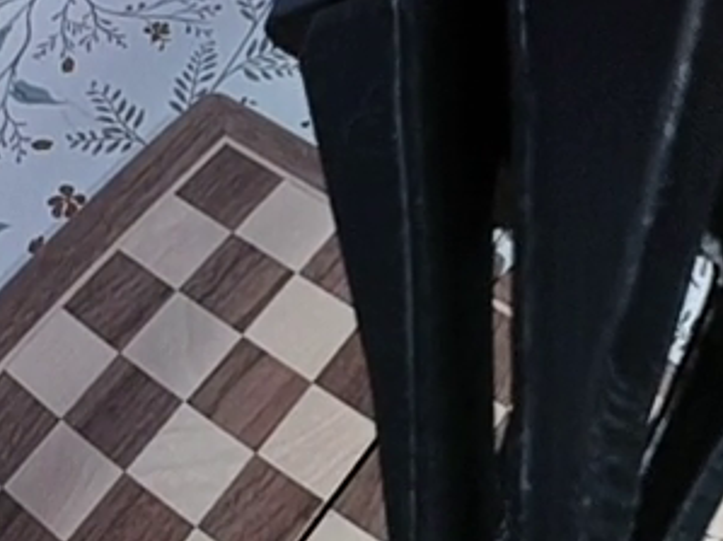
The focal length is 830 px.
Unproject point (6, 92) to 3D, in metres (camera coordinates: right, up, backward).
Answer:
(-0.171, 0.085, -0.366)

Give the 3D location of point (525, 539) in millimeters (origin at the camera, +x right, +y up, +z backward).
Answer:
(16, -26, -76)

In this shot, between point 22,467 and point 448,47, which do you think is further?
point 22,467

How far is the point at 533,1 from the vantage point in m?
0.07

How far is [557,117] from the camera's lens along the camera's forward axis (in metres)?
0.07

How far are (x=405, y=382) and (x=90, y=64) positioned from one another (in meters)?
0.34

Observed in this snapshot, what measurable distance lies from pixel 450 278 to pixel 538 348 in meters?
0.01

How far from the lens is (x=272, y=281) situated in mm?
290

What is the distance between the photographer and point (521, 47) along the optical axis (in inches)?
3.01

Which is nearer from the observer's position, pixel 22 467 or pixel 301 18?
pixel 301 18

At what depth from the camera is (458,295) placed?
3.42 inches

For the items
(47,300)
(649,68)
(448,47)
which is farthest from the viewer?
(47,300)

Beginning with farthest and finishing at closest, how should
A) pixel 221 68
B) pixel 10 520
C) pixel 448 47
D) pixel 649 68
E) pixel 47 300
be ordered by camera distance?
pixel 221 68 > pixel 47 300 > pixel 10 520 > pixel 448 47 > pixel 649 68

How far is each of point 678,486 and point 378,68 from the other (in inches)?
2.32

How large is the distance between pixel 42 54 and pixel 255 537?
0.27 metres

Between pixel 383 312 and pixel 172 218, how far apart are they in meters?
0.23

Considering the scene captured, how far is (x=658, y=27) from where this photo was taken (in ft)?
0.21

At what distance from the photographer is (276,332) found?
27.9 centimetres

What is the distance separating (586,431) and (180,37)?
14.11 inches

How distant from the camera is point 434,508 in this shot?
8.4 cm

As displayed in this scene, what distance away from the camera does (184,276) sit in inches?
11.38

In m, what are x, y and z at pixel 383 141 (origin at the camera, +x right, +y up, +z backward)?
(0.002, 0.014, -0.089)
